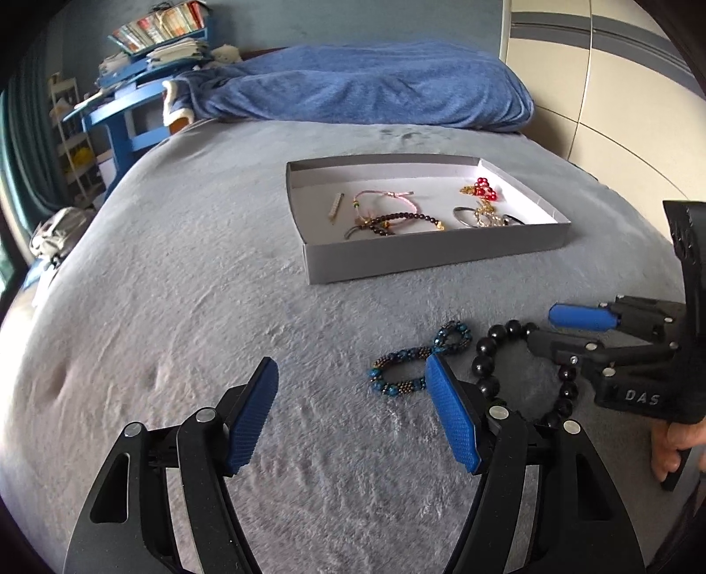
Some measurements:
**Let me know the depth of the folded blue blanket located at column 366, row 84.**
around 71.8 cm

**Which one is closer up, pixel column 405, row 340 or the grey shallow box located at column 423, row 260?**
pixel column 405, row 340

**From this vantage point, how far off is pixel column 528, row 253?**
around 23.9 cm

**Find the depth of pixel column 516, row 214.**
around 29.6 cm

**Depth reading at pixel column 351, row 237?**
around 24.0 cm

**From the camera, how far is pixel column 370, row 257?**
around 18.8 cm

**Guess how far pixel column 174, row 341 is from the lens.**
around 15.6 cm

**Is the gap between the camera and pixel column 366, row 300 smaller than 30 cm?**
yes

